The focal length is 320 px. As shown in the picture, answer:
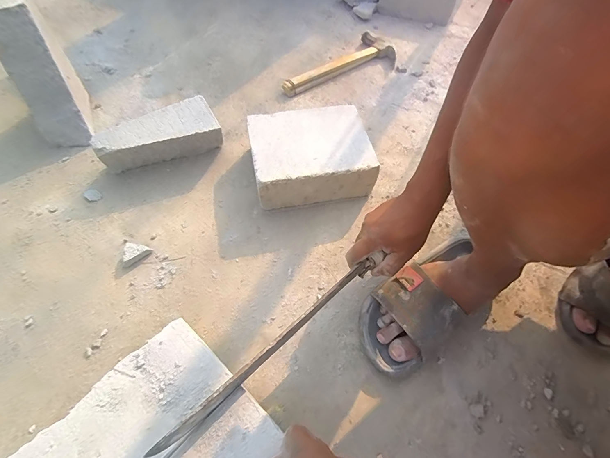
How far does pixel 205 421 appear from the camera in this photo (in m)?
0.32

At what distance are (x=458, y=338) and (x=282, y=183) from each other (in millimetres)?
345

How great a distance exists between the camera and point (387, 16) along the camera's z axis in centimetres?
89.7

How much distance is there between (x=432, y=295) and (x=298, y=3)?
92.9 centimetres

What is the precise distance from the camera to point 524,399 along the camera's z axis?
1.370ft

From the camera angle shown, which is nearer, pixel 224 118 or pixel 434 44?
pixel 224 118

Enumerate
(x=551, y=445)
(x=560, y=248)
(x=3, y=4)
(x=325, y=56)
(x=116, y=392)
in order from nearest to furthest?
1. (x=560, y=248)
2. (x=116, y=392)
3. (x=551, y=445)
4. (x=3, y=4)
5. (x=325, y=56)

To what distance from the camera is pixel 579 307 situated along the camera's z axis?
0.46 m

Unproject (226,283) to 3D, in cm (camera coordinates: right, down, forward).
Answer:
(-11.8, 8.2, 48.2)

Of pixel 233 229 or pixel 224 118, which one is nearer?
pixel 233 229

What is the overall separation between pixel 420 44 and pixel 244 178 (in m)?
0.66

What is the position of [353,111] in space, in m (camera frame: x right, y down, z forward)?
(0.089, -0.214, 0.578)

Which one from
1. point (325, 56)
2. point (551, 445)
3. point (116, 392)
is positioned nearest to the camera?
point (116, 392)

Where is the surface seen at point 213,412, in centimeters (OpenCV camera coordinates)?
(-9.4, 18.8, 32.6)

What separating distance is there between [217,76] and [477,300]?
712 millimetres

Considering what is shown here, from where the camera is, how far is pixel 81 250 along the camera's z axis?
1.666 ft

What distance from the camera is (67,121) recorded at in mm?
590

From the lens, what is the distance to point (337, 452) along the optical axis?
377 millimetres

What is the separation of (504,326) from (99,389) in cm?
52.8

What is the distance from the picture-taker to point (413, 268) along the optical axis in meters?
0.45

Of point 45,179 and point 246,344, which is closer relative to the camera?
point 246,344

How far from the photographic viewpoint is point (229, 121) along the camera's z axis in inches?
26.47

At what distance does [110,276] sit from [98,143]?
0.22 meters
